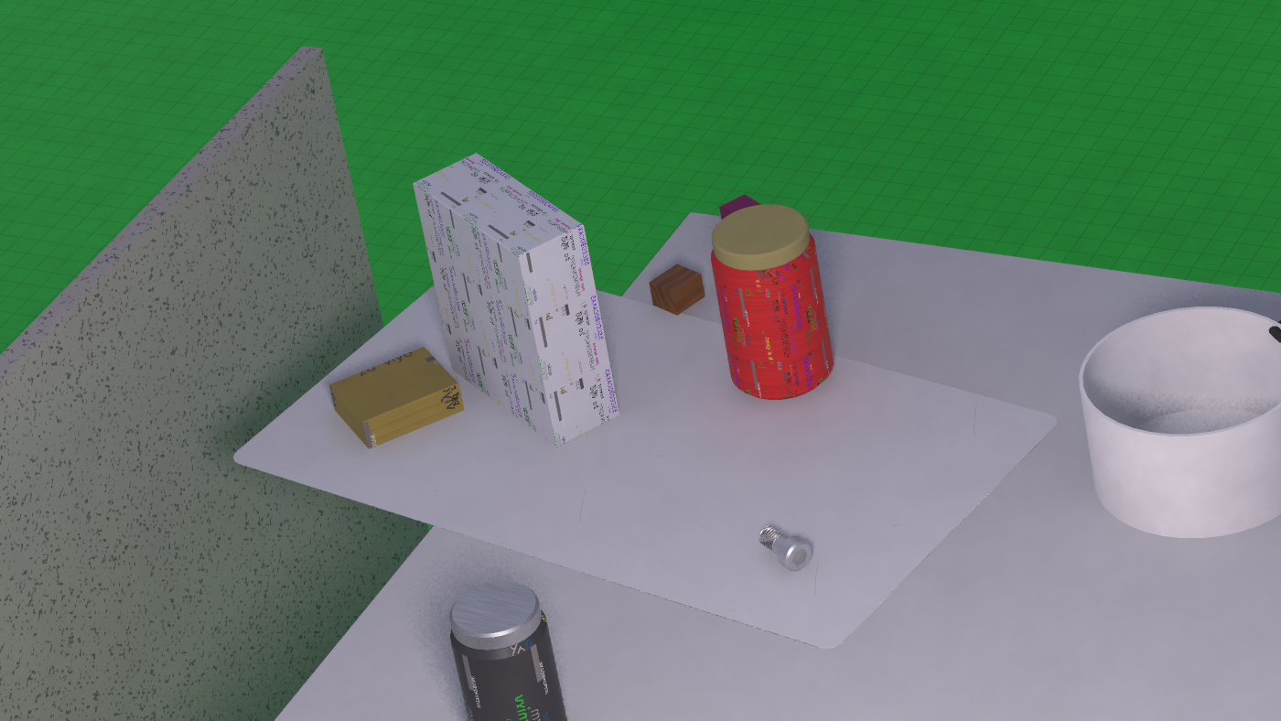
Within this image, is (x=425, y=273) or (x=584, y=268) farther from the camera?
(x=425, y=273)

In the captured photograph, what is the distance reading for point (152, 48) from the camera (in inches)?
238.62

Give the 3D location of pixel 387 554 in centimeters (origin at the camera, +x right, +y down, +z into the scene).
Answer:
(-23.3, 17.9, 424.7)

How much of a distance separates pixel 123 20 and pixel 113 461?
2394 millimetres

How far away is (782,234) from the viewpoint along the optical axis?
3605mm

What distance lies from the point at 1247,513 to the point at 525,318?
0.59m

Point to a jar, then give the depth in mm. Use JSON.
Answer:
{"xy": [505, 655], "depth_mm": 3261}

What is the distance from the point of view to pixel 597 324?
3628mm

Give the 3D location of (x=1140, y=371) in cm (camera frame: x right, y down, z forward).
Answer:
(38.3, 0.8, 353.2)

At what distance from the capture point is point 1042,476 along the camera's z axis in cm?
352.5

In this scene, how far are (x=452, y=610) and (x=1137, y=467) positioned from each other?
0.53 meters

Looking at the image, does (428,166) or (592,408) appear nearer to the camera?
(592,408)

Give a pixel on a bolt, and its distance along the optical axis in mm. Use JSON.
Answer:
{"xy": [786, 548], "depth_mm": 3460}

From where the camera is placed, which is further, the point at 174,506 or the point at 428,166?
the point at 428,166

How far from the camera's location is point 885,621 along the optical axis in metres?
3.40

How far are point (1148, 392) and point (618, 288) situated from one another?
6.259ft

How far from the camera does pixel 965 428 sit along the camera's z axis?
359.2cm

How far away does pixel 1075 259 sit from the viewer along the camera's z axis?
5.31 m

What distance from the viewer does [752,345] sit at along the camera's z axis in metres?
3.63
